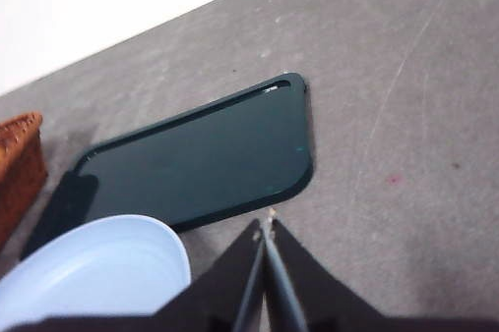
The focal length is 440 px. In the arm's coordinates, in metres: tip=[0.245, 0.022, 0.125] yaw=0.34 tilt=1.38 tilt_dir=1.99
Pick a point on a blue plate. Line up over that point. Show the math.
Blue plate: at (71, 288)
Going straight down, the gripper lands: below the picture
Offset right in the picture ~ -0.203 m
Offset up in the picture ~ 0.125 m
Picture right, in the arm's axes = (cos(yaw), sin(yaw)) = (cos(0.34), sin(0.34)) = (0.943, 0.333)
Picture up, in the arm's axes = (-sin(yaw), cos(yaw)) = (-0.333, 0.943)
Move = offset right * picture right + offset up * picture up = -0.203 * (0.943, 0.333) + 0.125 * (-0.333, 0.943) = (-0.233, 0.050) m
Goal = tip + move = (0.245, 0.022) + (-0.233, 0.050) = (0.012, 0.072) m
Distance to move = sqrt((-0.233)**2 + 0.050**2) = 0.238 m
Lined up to begin with (within 0.02 m)? 0.238 >= 0.02, so no
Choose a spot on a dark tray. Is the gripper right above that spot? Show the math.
Dark tray: at (203, 157)
Going straight down, the gripper lands: below the picture
Offset right in the picture ~ -0.099 m
Offset up in the picture ~ 0.224 m
Picture right, in the arm's axes = (cos(yaw), sin(yaw)) = (cos(0.34), sin(0.34)) = (0.943, 0.333)
Picture up, in the arm's axes = (-sin(yaw), cos(yaw)) = (-0.333, 0.943)
Move = offset right * picture right + offset up * picture up = -0.099 * (0.943, 0.333) + 0.224 * (-0.333, 0.943) = (-0.168, 0.178) m
Goal = tip + move = (0.245, 0.022) + (-0.168, 0.178) = (0.077, 0.200) m
Distance to move = sqrt((-0.168)**2 + 0.178**2) = 0.245 m
Lined up (within 0.02 m)? 0.245 >= 0.02, so no
